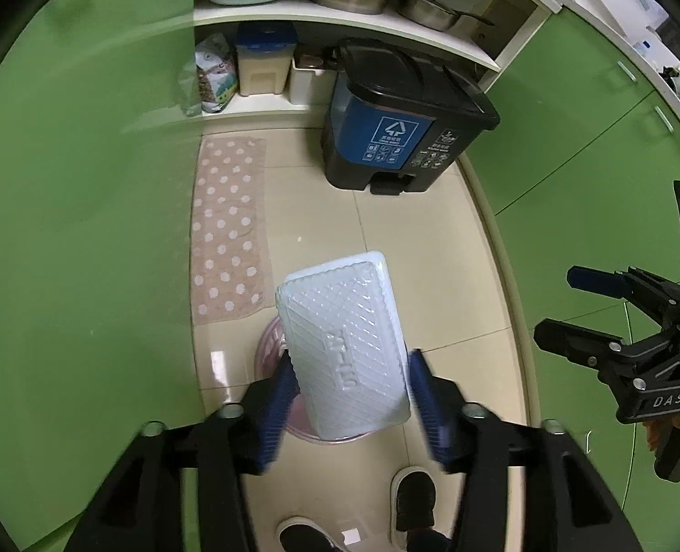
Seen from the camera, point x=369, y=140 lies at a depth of 0.600 m.
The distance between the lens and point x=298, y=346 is 0.101 m.
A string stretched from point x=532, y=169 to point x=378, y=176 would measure 0.466 m.
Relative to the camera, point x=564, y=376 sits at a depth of 0.568 m.
